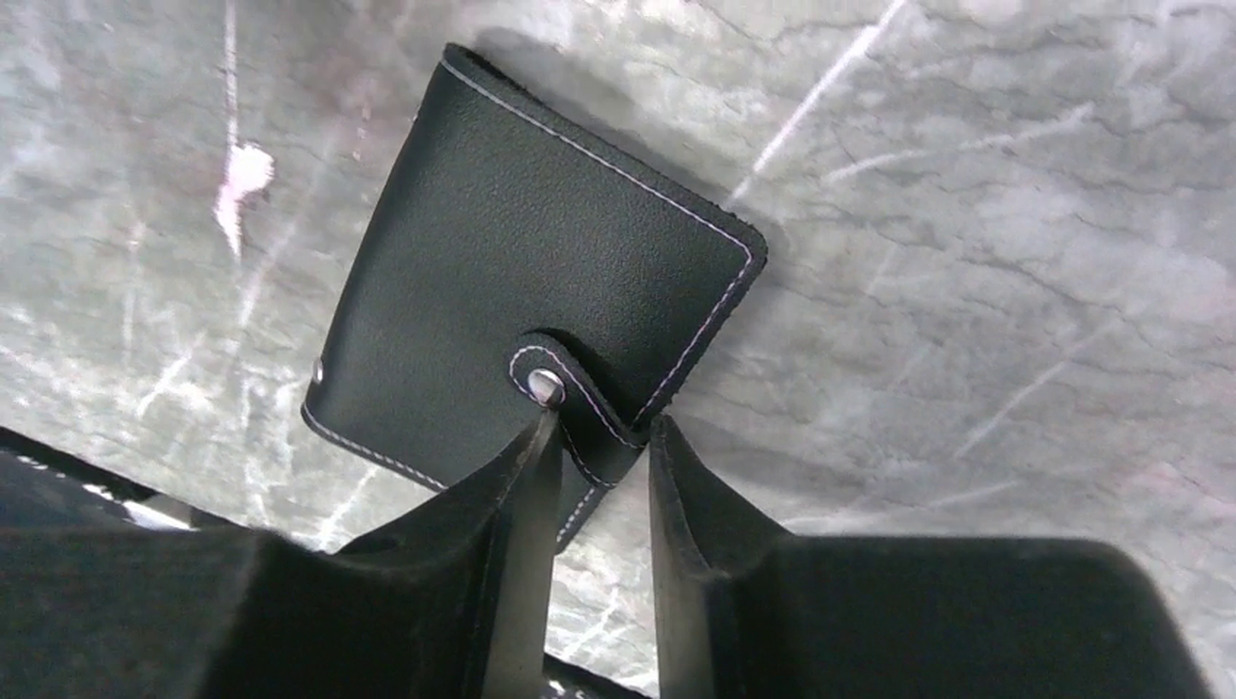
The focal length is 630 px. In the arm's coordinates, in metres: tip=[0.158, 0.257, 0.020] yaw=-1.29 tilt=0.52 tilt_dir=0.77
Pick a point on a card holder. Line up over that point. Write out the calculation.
Card holder: at (547, 261)
Going straight down, the gripper lands at: (605, 425)
Offset right in the image ≈ -0.012 m
Offset up in the image ≈ 0.039 m
Image right, in the arm's axes = (cos(yaw), sin(yaw)) = (cos(-1.29), sin(-1.29)) = (0.277, -0.961)
Image up, in the arm's axes = (-sin(yaw), cos(yaw)) = (0.961, 0.277)
Move = offset right · image right + offset up · image up = -0.012 · (0.277, -0.961) + 0.039 · (0.961, 0.277) = (0.034, 0.022) m
Target = tip + move = (0.158, 0.257) + (0.034, 0.022) = (0.192, 0.279) m
Distance to move = √(0.034² + 0.022²) = 0.040 m
Lined up before moving (within 0.02 m)? 0.040 ≥ 0.02, so no
